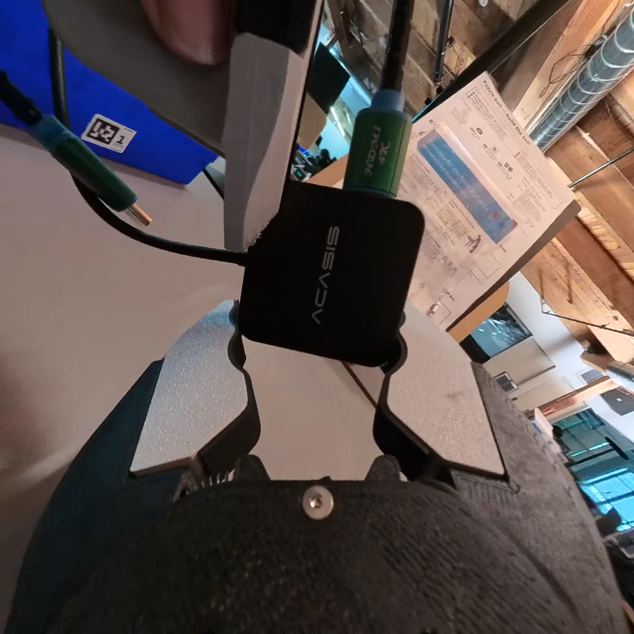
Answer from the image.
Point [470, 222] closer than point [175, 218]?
nope
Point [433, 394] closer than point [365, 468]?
yep
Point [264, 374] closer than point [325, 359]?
yep
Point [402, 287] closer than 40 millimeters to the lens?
nope
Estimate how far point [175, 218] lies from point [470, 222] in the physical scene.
approx. 435 millimeters
